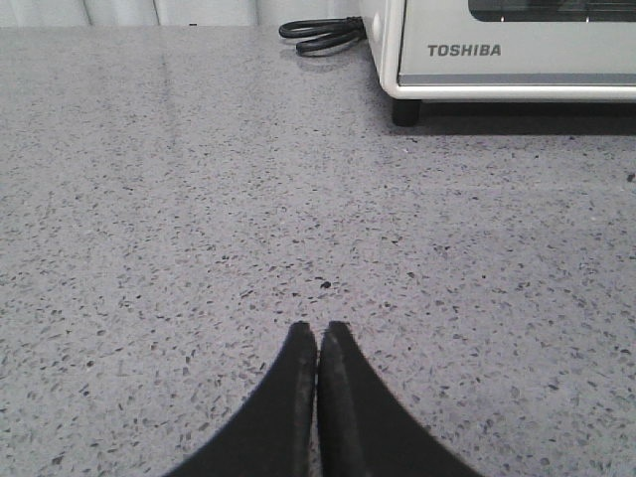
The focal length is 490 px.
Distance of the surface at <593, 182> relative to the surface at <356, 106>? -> 6.6 inches
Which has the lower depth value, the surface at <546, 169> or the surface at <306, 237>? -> the surface at <306, 237>
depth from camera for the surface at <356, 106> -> 14.4 inches
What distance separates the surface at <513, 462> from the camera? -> 5.6 inches
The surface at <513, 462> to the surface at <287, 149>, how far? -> 8.5 inches
